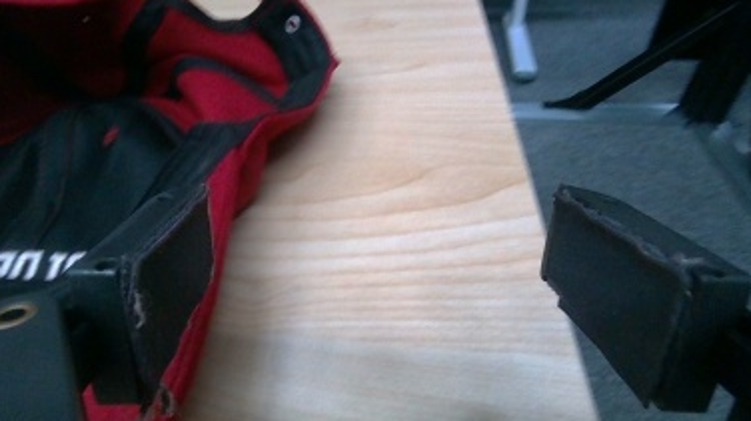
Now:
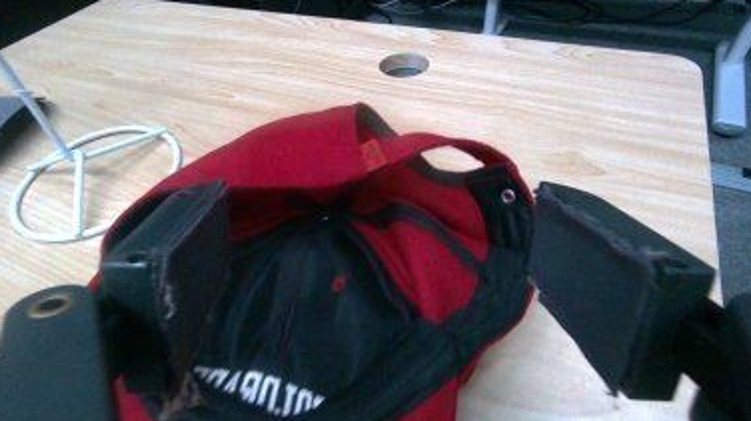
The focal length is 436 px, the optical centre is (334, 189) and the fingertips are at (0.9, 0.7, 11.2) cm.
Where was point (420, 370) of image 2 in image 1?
[197, 163]
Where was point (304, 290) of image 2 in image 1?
[75, 163]
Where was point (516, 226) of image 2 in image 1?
[306, 53]
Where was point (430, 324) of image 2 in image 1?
[213, 125]
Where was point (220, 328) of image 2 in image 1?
out of view
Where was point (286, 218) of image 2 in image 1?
[48, 111]
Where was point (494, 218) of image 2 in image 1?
[285, 52]
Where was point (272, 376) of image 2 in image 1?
[30, 250]
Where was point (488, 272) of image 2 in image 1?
[285, 98]
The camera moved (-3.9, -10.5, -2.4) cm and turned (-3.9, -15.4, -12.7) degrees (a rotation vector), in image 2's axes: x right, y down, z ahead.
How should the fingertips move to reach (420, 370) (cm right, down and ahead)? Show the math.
Match in image 1: (197, 163)
Lens distortion: small
Corrected for the turn = (197, 163) rotated by (3.9, 15.4, 12.7) degrees = (329, 119)
Parallax in y = 119 − 370 = -251 px
Pixels from centre = 119 − 189 = -70 px
Depth = (focal length × move down − pixels from centre × move ahead) ÷ parallax = (436 × (-10.5) − (-70) × (-2.4)) ÷ (-251) = (-4578 − 168) ÷ (-251) = -4746 ÷ (-251) = 18.9 cm
Right of the camera = (x − centre x) × depth ÷ focal length = (420 − 334) × 18.9 ÷ 436 = 3.7 cm
Down from the camera = (y − centre y) × depth ÷ focal length = (370 − 189) × 18.9 ÷ 436 = 7.8 cm
Offset = (right, down, depth) − fingertips = (3.7, 7.8, 18.9) − (0.9, 0.7, 11.2) = (2.8, 7.1, 7.7) cm
Between the fingers? no
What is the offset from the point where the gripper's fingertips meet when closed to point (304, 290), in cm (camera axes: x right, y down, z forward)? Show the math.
Match in image 1: (75, 163)
Lens distortion: small
Corrected for the turn = (75, 163) rotated by (3.9, 15.4, 12.7) degrees = (226, 99)
Parallax in y = 99 − 290 = -191 px
Pixels from centre = 99 − 189 = -90 px
Depth = (focal length × move down − pixels from centre × move ahead) ÷ parallax = (436 × (-10.5) − (-90) × (-2.4)) ÷ (-191) = (-4578 − 216) ÷ (-191) = -4794 ÷ (-191) = 25.1 cm
Right of the camera = (x − centre x) × depth ÷ focal length = (304 − 334) × 25.1 ÷ 436 = -1.7 cm
Down from the camera = (y − centre y) × depth ÷ focal length = (290 − 189) × 25.1 ÷ 436 = 5.8 cm
Offset = (right, down, depth) − fingertips = (-1.7, 5.8, 25.1) − (0.9, 0.7, 11.2) = (-2.6, 5.1, 13.9) cm
Between the fingers? no
